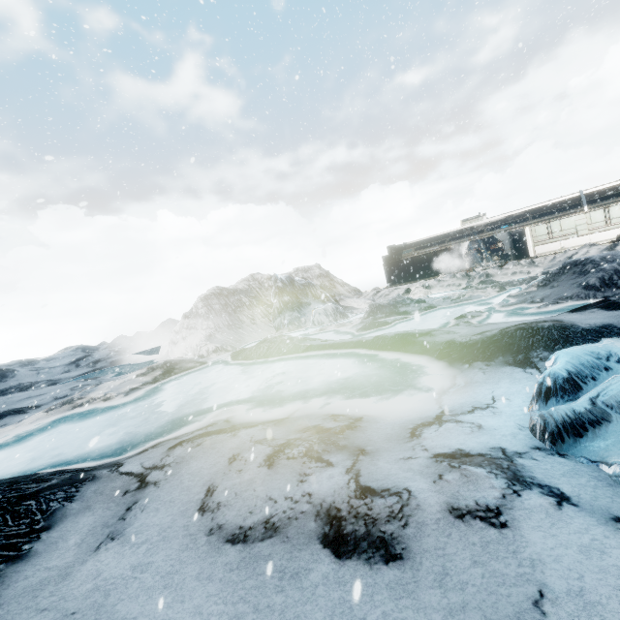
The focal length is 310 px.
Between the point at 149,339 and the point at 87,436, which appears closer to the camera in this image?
the point at 87,436

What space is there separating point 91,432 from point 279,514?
11.0 metres

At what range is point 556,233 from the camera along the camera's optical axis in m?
26.2

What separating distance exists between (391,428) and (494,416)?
174cm

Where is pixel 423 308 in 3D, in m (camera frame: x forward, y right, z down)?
(19.16, 7.03, -0.09)

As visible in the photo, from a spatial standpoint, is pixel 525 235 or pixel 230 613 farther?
pixel 525 235

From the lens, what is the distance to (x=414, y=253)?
34469 mm

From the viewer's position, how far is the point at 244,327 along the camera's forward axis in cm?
2623

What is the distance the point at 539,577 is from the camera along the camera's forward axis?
2457mm

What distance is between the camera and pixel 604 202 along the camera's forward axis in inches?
962

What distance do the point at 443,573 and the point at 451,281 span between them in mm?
28115

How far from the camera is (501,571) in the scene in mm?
2584

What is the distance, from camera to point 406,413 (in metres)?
6.52

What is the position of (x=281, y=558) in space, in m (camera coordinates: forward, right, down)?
(3.34, -0.31, 2.68)

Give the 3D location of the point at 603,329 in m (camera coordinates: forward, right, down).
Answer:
(7.18, 6.79, 0.46)

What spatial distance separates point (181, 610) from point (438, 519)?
8.98 feet

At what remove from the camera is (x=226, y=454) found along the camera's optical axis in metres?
5.91

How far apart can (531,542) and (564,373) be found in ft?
11.0

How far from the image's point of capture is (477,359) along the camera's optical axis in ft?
26.4

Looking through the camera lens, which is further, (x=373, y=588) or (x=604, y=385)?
(x=604, y=385)

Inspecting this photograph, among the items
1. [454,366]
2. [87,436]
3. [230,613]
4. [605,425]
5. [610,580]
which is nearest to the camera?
[610,580]

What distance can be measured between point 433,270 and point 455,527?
3282cm

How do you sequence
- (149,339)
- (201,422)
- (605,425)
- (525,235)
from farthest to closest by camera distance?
(149,339) > (525,235) > (201,422) > (605,425)
